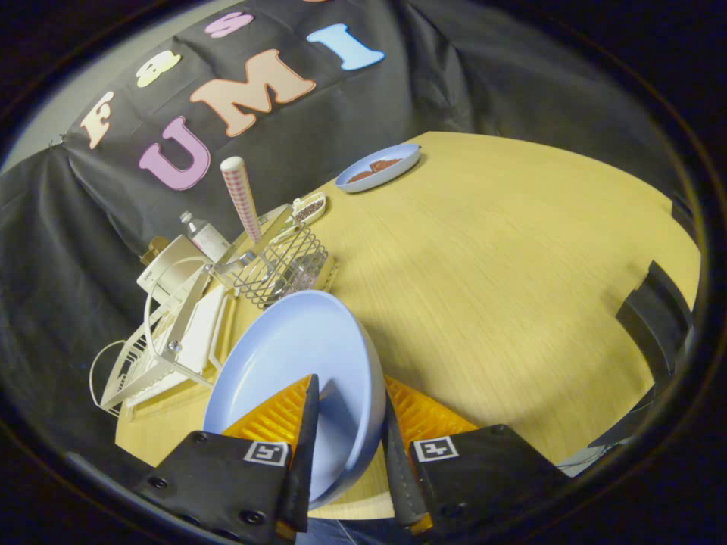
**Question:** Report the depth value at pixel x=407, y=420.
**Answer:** 0.090 meters

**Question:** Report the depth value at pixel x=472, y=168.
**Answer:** 0.343 meters

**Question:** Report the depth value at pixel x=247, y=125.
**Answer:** 0.661 meters

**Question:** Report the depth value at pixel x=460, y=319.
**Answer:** 0.172 meters

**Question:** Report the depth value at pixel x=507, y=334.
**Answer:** 0.144 meters

